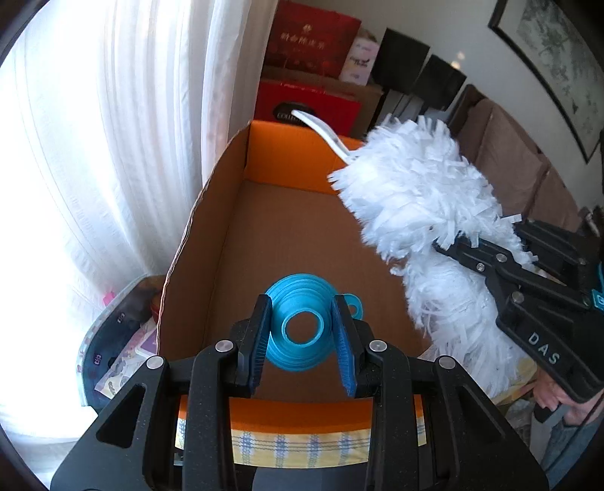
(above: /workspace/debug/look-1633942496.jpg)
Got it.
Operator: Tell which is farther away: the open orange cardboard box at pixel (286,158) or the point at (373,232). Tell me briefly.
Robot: The open orange cardboard box at pixel (286,158) is further.
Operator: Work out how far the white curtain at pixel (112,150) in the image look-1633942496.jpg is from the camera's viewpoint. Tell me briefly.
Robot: 0.212 m or so.
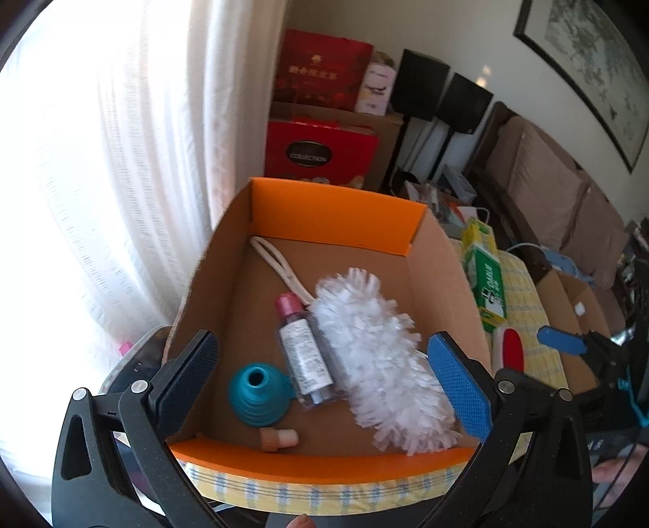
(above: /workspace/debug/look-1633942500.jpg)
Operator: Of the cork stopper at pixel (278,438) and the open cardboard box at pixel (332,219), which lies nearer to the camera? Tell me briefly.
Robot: The cork stopper is closest.
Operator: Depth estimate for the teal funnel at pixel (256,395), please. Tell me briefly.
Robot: That's 0.169 m.
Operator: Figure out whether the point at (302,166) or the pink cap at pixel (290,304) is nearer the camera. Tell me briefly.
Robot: The closer one is the pink cap at pixel (290,304).
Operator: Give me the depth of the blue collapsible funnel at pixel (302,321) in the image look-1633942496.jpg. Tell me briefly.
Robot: 0.218 m.
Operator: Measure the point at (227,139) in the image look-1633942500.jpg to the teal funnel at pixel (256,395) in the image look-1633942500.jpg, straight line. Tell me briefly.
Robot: About 0.278 m apart.
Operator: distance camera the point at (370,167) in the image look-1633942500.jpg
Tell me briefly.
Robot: It's about 0.726 m away.
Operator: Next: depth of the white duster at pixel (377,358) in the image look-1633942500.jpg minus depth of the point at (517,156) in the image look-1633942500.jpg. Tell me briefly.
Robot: That's about -0.556 m.
